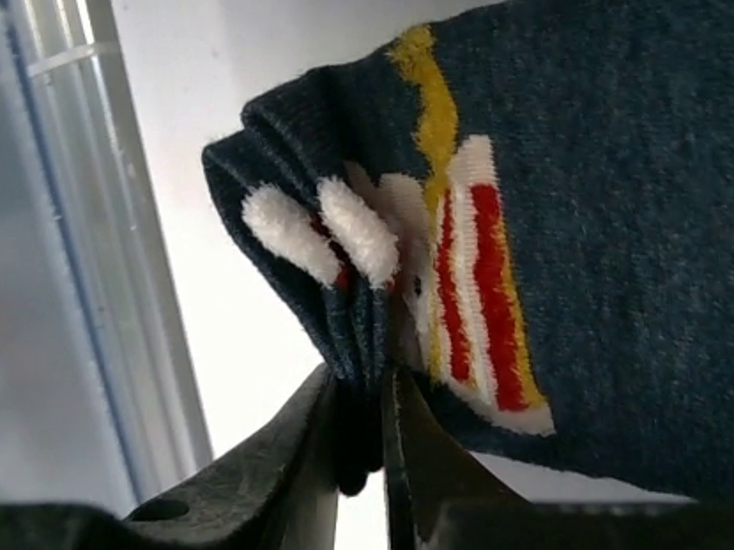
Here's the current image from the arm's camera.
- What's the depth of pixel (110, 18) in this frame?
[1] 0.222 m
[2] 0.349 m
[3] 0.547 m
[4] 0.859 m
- [1]
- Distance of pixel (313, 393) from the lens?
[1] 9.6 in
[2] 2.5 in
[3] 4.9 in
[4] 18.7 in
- [3]
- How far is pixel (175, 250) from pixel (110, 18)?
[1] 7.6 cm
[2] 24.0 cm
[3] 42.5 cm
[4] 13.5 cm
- [1]
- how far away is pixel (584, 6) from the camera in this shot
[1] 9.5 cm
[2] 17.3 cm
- [1]
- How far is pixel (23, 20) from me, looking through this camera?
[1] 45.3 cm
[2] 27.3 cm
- [2]
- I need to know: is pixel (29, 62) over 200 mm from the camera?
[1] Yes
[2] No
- [1]
